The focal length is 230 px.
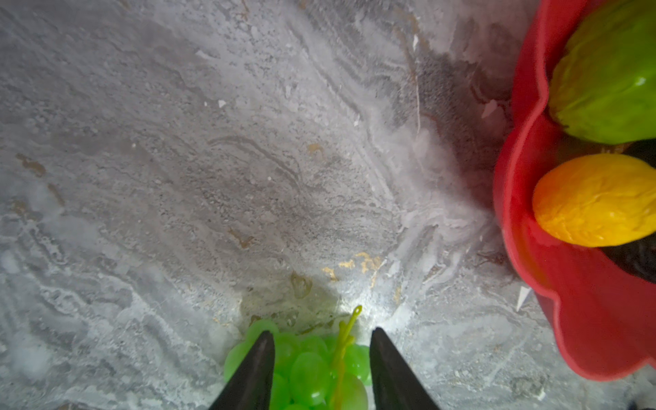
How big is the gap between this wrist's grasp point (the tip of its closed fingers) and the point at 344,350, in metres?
0.025

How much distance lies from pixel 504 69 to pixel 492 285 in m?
0.135

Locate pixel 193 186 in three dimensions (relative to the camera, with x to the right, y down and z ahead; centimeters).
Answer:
(-6.6, -1.2, 11.9)

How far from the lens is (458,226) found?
0.152 meters

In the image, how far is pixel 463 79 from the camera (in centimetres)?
13.8

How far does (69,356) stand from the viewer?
0.393ft

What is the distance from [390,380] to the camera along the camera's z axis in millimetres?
68

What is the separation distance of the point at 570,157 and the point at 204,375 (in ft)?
0.892

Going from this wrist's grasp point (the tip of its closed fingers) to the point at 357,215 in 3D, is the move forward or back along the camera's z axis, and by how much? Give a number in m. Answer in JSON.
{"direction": "forward", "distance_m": 0.044}

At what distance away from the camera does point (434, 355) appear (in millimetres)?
165

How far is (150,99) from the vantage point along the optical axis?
0.110 m

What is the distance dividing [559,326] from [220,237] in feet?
0.589

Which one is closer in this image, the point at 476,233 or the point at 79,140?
the point at 79,140

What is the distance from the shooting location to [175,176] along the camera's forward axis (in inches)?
4.60

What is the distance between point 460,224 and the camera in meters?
0.153

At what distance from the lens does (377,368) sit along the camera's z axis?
0.082 m

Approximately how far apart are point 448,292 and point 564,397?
0.542 feet

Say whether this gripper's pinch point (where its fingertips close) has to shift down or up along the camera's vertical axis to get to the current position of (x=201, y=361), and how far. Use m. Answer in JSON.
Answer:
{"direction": "down", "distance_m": 0.030}

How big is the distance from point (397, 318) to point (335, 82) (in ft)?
0.470

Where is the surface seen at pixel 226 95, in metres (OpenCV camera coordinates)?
(-0.048, -0.054, 0.116)

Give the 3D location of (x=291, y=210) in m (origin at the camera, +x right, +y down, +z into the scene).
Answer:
(-0.017, 0.000, 0.131)

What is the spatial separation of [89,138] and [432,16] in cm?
18.6

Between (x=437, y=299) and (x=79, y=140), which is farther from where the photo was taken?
(x=437, y=299)

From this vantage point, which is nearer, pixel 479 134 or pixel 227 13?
pixel 227 13

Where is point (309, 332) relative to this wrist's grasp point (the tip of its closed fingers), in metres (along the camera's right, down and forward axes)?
(-0.007, 0.020, 0.050)
